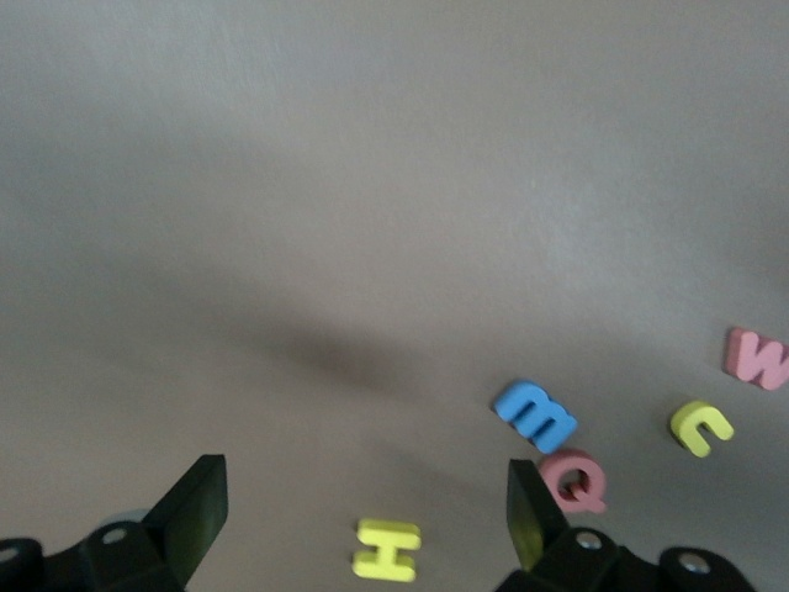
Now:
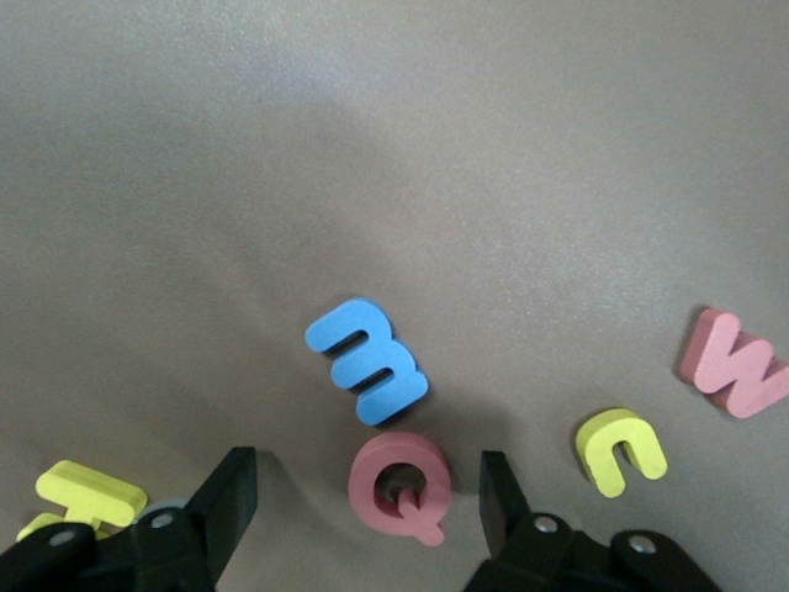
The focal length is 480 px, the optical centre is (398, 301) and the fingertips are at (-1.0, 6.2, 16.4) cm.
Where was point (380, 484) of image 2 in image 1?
[557, 484]
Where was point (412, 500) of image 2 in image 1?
[580, 488]
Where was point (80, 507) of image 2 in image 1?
[385, 543]
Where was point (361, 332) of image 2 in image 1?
[530, 402]
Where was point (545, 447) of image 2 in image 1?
[653, 435]
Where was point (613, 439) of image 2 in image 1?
[695, 423]
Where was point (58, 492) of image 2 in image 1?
[371, 538]
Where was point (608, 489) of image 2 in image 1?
[699, 452]
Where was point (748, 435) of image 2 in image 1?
[778, 399]
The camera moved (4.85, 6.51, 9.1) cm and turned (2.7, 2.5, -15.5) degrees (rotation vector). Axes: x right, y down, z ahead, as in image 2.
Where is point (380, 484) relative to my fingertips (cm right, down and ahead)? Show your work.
Same point in image 1: (557, 484)
Lens distortion: small
Without the rotation = (557, 484) rotated by (-2.7, -2.5, 15.5) degrees = (479, 542)
Disparity in x = 479 - 380 = 99 px
Pixels from centre = 479 - 398 = 81 px
Depth = (focal length * move right - pixels from centre * move ahead) / disparity = (480 * 4.85 - 81 * 9.1) / 99 = (2328 - 737.1) / 99 = 1590.9 / 99 = 16.1 cm
Right of the camera = (x - centre x) * depth / focal length = (380 - 398) * 16.1 / 480 = -0.6 cm
Down from the camera = (y - centre y) * depth / focal length = (484 - 301) * 16.1 / 480 = 6.1 cm
From the fingertips = (right, down, depth) - fingertips = (-0.6, 6.1, 16.1) - (-1.0, 6.2, 16.4) = (0.4, -0.1, -0.3) cm
Is that point where the fingertips would close? yes
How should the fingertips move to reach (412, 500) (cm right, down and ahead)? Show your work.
Same point in image 1: (580, 488)
Lens distortion: small
Without the rotation = (580, 488) rotated by (-2.7, -2.5, 15.5) degrees = (501, 551)
Disparity in x = 501 - 412 = 89 px
Pixels from centre = 501 - 398 = 103 px
Depth = (focal length * move right - pixels from centre * move ahead) / disparity = (480 * 4.85 - 103 * 9.1) / 89 = (2328 - 937.3) / 89 = 1390.7 / 89 = 15.6 cm
Right of the camera = (x - centre x) * depth / focal length = (412 - 398) * 15.6 / 480 = 0.5 cm
Down from the camera = (y - centre y) * depth / focal length = (500 - 301) * 15.6 / 480 = 6.5 cm
From the fingertips = (right, down, depth) - fingertips = (0.5, 6.5, 15.6) - (-1.0, 6.2, 16.4) = (1.5, 0.3, -0.8) cm
Is that point where the fingertips would close? yes
